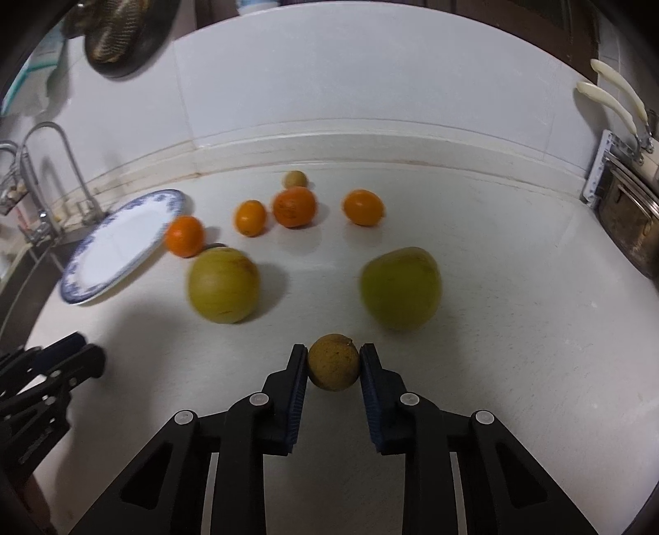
Depth check: which is nearer the camera, point column 398, row 147 or the small brownish-yellow fruit at pixel column 334, row 361?
=> small brownish-yellow fruit at pixel column 334, row 361
What's the spatial distance between the small brownish-yellow fruit at pixel column 334, row 361 and point column 486, row 398? (in centimetres) Leave out the unit.
=> 9.6
Which is the more faraway one, point column 312, row 152 or point column 486, row 398?
=> point column 312, row 152
What's the difference between how far point column 493, row 143 is and how far point column 260, row 329 is from the camera? (in centimetres) Leave out the unit.
=> 12.6
How much is the distance from point column 398, row 147 to point column 260, row 329? (in centimetres) Leave out the unit.
=> 29.8
What's the z-distance of point column 241, row 239 from the camera? (in centimetres) Leave out the unit.
=> 22.1
What's the length of the vector from point column 493, row 143 to point column 312, row 152? (in centimetres) Leave out the unit.
=> 27.4
